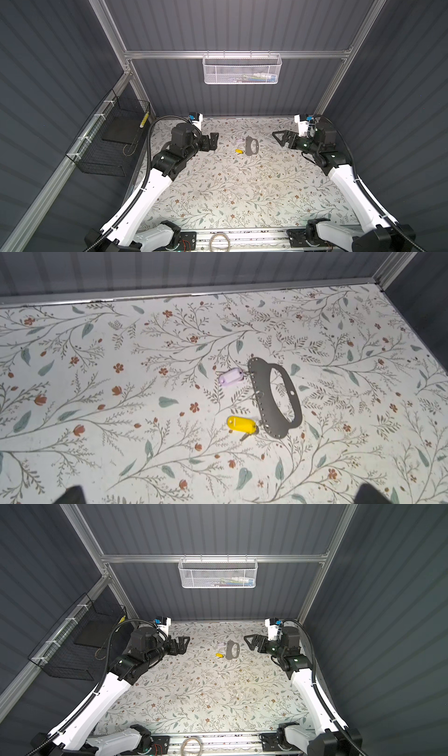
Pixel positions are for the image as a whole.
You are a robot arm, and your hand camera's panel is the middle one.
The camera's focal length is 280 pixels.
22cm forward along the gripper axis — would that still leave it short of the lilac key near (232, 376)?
Yes
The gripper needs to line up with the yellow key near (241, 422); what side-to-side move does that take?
Looks like 3.8cm to the right.
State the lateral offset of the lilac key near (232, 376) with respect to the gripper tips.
2.4cm to the right, roughly.
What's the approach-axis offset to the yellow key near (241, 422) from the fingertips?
Roughly 29.1cm.
